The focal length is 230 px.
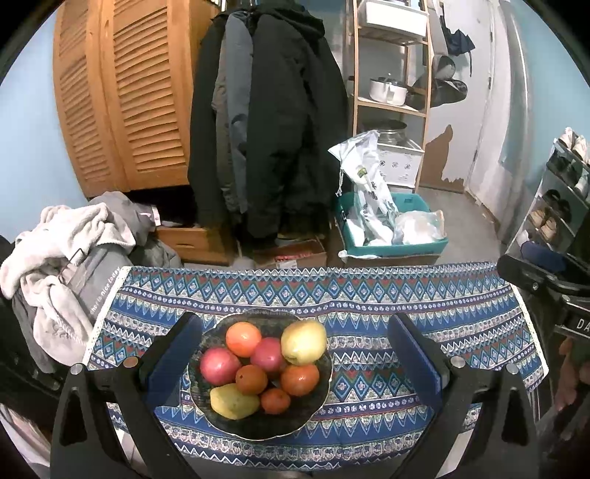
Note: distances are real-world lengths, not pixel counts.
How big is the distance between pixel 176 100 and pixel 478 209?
2112 millimetres

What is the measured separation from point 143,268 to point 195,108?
0.465m

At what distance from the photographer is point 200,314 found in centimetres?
44.8

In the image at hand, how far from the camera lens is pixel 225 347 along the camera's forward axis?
372 mm

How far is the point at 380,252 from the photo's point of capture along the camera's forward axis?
0.615 m

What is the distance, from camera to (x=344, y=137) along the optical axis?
62.1cm

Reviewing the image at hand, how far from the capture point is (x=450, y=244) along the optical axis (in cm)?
113.3

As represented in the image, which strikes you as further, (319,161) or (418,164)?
(418,164)

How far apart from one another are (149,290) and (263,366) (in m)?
0.338

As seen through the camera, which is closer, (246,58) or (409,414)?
(409,414)

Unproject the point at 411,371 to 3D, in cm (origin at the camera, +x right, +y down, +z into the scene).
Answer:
(5.0, 5.2, 7.7)

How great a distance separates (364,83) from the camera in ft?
2.538

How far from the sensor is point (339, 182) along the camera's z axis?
0.645m

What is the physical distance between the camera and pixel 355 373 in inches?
12.99

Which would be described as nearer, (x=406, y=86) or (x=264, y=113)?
(x=264, y=113)

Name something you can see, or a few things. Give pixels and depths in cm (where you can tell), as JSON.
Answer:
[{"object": "dark bowl", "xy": [310, 403], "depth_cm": 28.6}, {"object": "blue patterned tablecloth", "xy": [387, 295], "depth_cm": 46.5}, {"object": "yellow-green apple", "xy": [304, 341], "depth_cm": 30.1}, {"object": "yellow pear", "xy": [233, 402], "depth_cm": 27.0}, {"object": "wooden shelf", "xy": [363, 102], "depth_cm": 64.4}, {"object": "shoe rack", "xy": [564, 192]}]

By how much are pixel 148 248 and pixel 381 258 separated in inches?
34.65

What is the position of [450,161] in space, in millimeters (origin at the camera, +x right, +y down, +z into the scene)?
(1280, -713, 1420)
